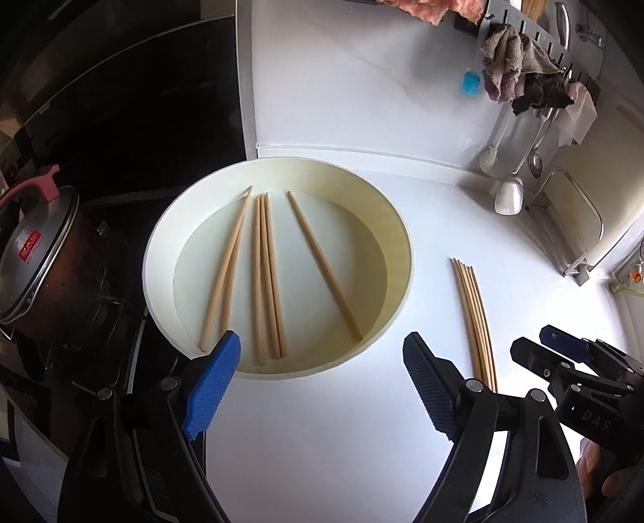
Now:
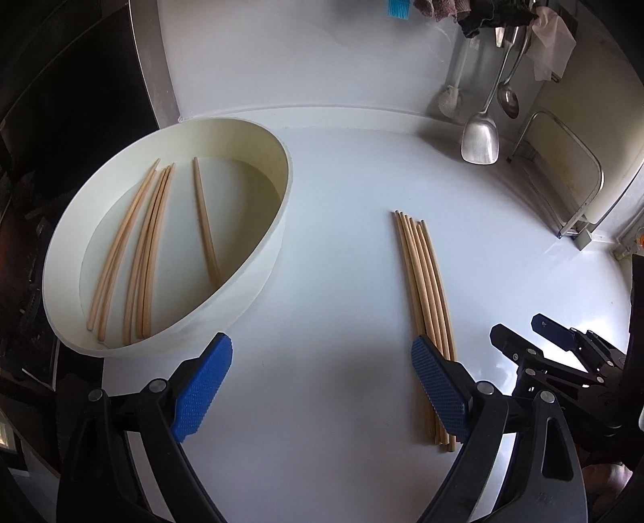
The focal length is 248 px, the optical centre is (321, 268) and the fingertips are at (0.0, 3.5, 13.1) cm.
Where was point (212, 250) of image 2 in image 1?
[335, 285]
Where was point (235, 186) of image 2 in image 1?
[338, 227]
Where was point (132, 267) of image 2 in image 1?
[253, 287]
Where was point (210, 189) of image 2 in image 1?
[316, 225]
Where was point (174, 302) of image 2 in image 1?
[307, 328]
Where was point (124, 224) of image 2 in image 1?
[231, 244]
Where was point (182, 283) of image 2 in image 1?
[312, 310]
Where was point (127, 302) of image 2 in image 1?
[256, 321]
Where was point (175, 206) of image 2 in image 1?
[282, 236]
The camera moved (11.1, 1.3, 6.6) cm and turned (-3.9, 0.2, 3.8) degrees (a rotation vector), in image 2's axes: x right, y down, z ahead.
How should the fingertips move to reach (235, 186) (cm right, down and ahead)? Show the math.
Match in image 1: (338, 227)
Lens distortion: too large to triangulate
Estimated depth: about 25.1 cm
Right of the camera: about -9.6 cm
Down from the camera: about -9.1 cm
From the fingertips = (right, down, depth) - fingertips = (-9.6, -9.1, 25.1) - (0.0, 3.5, 13.1) = (-9.6, -12.6, 12.0) cm
Would the fingertips close on that exact spot? no
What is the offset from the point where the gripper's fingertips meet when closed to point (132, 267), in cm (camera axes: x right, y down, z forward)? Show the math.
Match in image 1: (253, 287)
Lens distortion: too large to triangulate
Estimated depth: about 19.3 cm
Right of the camera: about -18.8 cm
Down from the camera: about -0.1 cm
From the fingertips = (right, down, depth) - fingertips = (-18.8, -0.1, 19.3) - (0.0, 3.5, 13.1) = (-18.8, -3.6, 6.2) cm
Would the fingertips close on that exact spot? no
